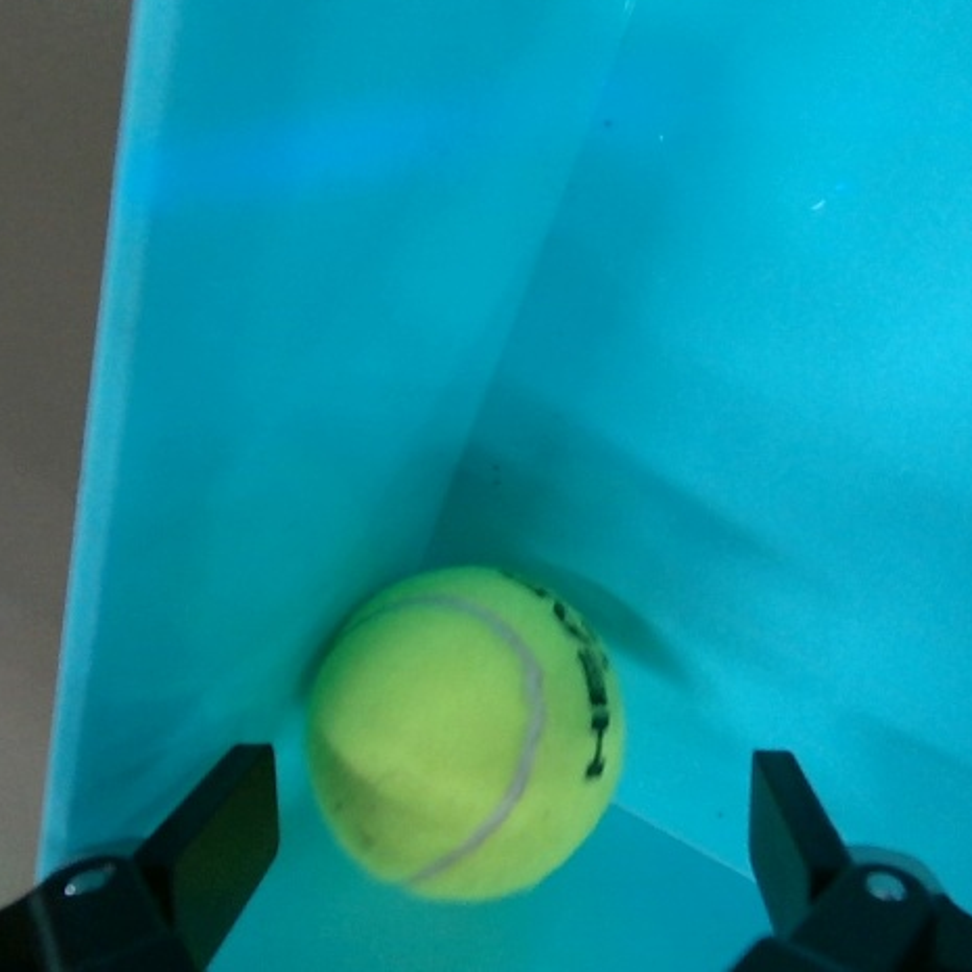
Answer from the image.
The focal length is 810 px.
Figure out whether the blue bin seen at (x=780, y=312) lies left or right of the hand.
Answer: right
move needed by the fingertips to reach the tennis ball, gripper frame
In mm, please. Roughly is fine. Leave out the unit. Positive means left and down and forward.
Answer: (9, -19, -15)
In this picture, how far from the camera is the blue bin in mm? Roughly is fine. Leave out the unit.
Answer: 154
